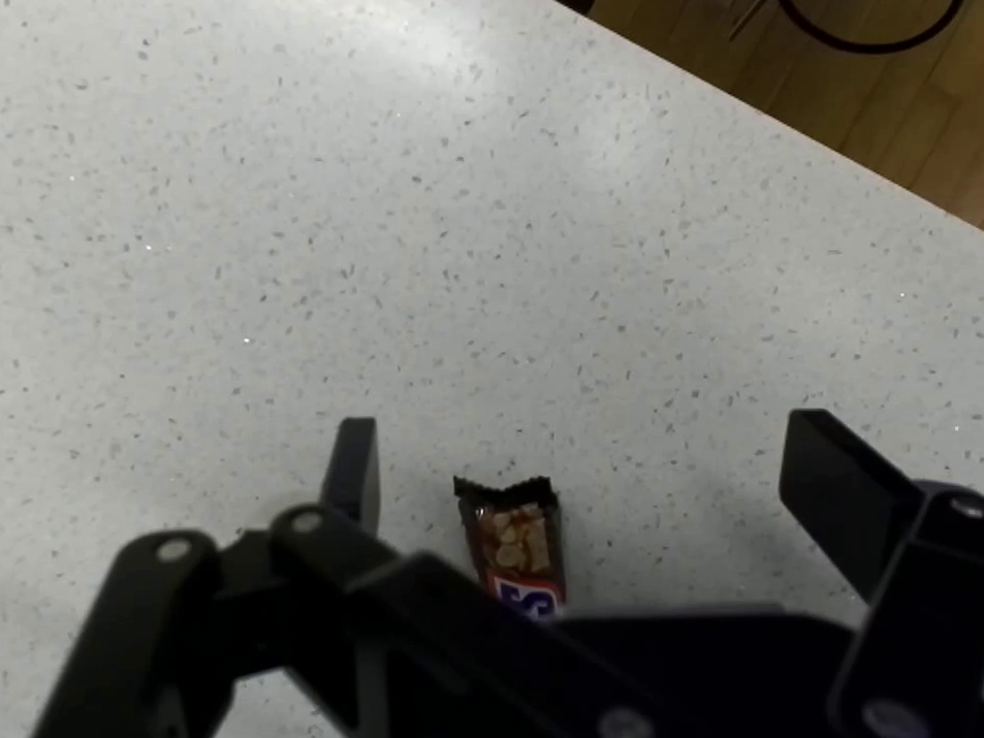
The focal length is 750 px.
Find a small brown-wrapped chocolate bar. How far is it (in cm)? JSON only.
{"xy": [511, 517], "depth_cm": 24.7}
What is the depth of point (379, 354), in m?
0.26
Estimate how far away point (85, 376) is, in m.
0.27
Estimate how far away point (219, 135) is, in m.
0.26
